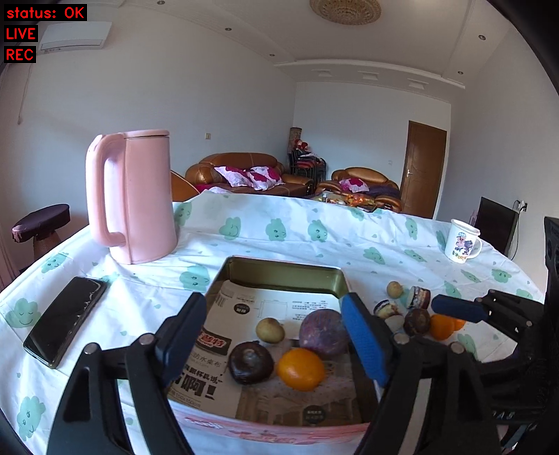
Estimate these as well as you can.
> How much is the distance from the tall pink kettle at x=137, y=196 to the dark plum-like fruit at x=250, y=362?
27.9 cm
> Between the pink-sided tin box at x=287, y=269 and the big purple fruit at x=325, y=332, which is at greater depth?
the pink-sided tin box
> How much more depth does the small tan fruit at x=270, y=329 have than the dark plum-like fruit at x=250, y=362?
3.8 cm
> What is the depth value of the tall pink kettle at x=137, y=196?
27.3 cm
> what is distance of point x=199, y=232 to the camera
41.1 cm
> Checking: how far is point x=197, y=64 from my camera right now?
200.6 cm
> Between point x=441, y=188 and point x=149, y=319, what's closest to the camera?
point x=149, y=319
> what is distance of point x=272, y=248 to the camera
39.7 cm
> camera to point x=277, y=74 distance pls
342.4 cm
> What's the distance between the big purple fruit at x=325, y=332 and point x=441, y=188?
476.3 cm
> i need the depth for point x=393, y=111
331.4 cm
